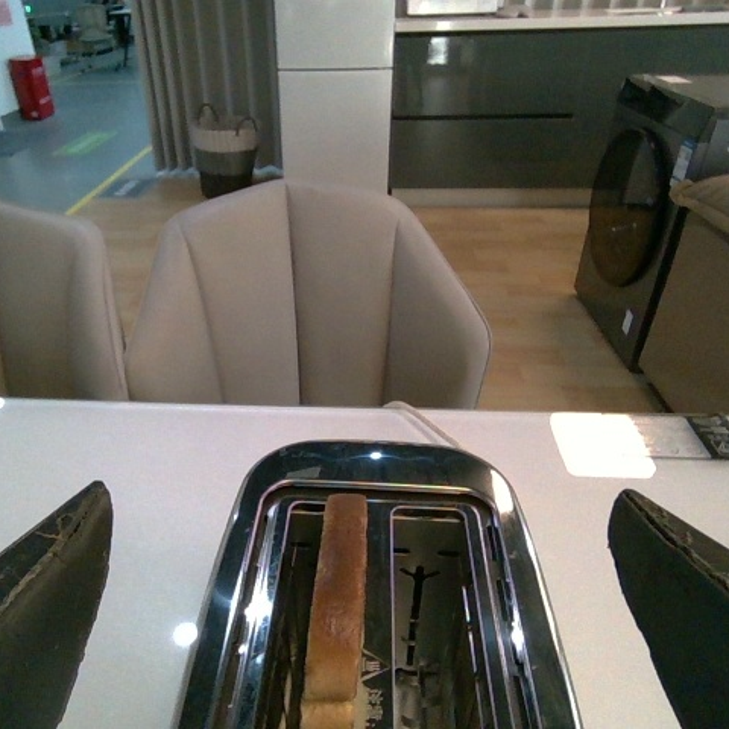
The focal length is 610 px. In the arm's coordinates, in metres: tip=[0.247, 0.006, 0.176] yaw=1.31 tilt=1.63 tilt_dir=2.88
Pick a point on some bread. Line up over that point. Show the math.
Bread: at (336, 602)
Where the gripper would land: below the image
Offset right in the image ≈ -0.001 m
Offset up in the image ≈ 0.071 m
Image right, in the arm's axes = (cos(yaw), sin(yaw)) = (cos(1.31), sin(1.31)) = (0.258, 0.966)
Image up, in the arm's axes = (-sin(yaw), cos(yaw)) = (-0.966, 0.258)
Move = offset right · image right + offset up · image up = -0.001 · (0.258, 0.966) + 0.071 · (-0.966, 0.258) = (-0.069, 0.017) m
New position = tip + move = (0.247, 0.006) + (-0.069, 0.017) = (0.178, 0.023) m
Length of the move = √((-0.069)² + 0.017²) = 0.071 m
Lined up before the move (within 0.02 m)? 0.071 ≥ 0.02, so no
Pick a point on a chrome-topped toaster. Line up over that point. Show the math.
Chrome-topped toaster: at (375, 473)
Where the gripper would land: below the image
Offset right in the image ≈ 0.023 m
Offset up in the image ≈ 0.186 m
Image right, in the arm's axes = (cos(yaw), sin(yaw)) = (cos(1.31), sin(1.31)) = (0.258, 0.966)
Image up, in the arm's axes = (-sin(yaw), cos(yaw)) = (-0.966, 0.258)
Move = offset right · image right + offset up · image up = 0.023 · (0.258, 0.966) + 0.186 · (-0.966, 0.258) = (-0.174, 0.070) m
New position = tip + move = (0.247, 0.006) + (-0.174, 0.070) = (0.073, 0.076) m
Length of the move = √((-0.174)² + 0.070²) = 0.188 m
Lined up before the move (within 0.02 m)? 0.188 ≥ 0.02, so no
